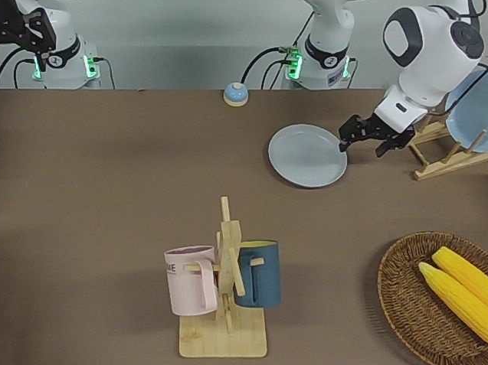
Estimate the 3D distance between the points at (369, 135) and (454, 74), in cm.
22.1
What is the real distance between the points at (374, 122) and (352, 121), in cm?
4.2
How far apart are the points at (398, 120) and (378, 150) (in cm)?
21.4
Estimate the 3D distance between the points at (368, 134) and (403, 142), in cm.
9.3
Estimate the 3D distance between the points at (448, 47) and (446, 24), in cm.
4.3
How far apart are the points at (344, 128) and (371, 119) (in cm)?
5.9
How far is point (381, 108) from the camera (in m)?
0.867
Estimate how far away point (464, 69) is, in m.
0.785
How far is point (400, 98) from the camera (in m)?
0.872
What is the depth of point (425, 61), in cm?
81.2
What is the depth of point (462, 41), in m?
0.766
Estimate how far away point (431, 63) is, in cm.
80.3
